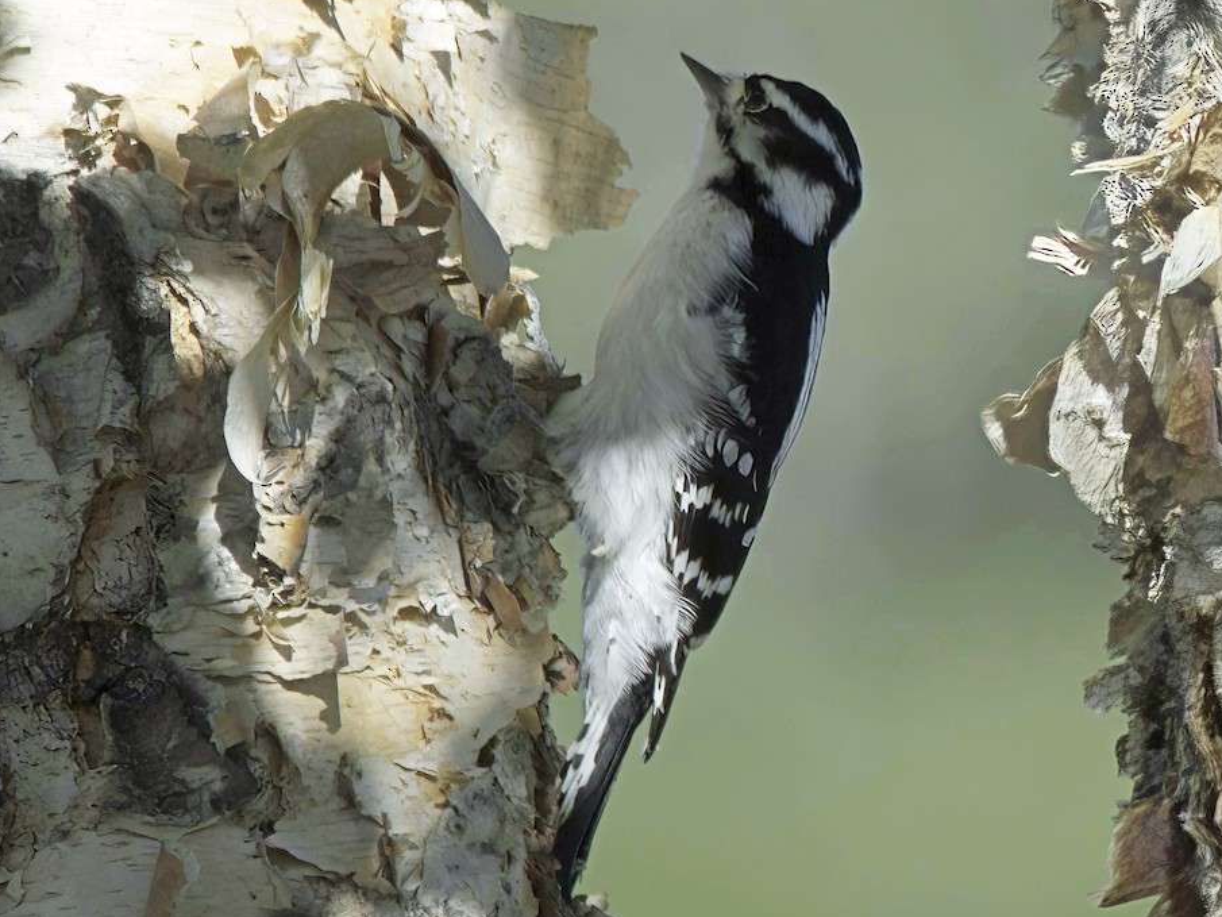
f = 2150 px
* **the bird observed depth:** 362 mm.
